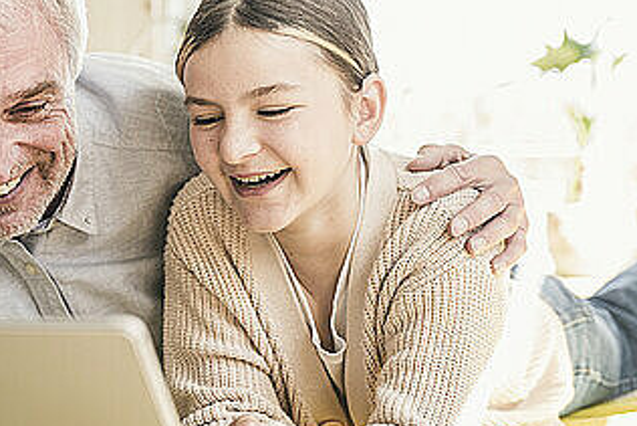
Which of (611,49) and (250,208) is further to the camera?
(611,49)

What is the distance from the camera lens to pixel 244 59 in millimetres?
1108

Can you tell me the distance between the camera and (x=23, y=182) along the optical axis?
1.18 metres

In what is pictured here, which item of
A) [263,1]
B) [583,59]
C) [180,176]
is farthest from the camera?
[583,59]

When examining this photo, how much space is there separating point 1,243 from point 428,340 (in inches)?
18.6

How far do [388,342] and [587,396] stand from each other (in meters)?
0.70

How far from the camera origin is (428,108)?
15.0 feet

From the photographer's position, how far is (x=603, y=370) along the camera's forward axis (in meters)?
1.77

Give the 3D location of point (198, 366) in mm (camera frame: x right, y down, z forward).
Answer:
(-118, 150, 1176)

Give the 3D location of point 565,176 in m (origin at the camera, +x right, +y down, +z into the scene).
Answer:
(0.94, -0.14, 4.62)

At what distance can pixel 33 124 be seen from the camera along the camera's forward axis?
3.77 feet

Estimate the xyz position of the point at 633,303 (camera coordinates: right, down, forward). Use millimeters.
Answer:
(517, 149, 1977)

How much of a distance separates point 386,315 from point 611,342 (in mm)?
749

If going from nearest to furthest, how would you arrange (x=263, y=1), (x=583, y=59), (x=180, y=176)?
(x=263, y=1), (x=180, y=176), (x=583, y=59)

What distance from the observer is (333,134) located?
1161 millimetres

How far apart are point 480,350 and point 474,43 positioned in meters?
3.57

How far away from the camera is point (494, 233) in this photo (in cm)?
118

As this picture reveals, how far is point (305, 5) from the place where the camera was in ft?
3.74

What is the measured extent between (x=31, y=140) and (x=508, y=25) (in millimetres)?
3613

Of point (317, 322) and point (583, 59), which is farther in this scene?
point (583, 59)

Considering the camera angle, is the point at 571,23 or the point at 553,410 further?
the point at 571,23

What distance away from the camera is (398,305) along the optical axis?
1149 millimetres

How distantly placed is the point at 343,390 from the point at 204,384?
16 cm
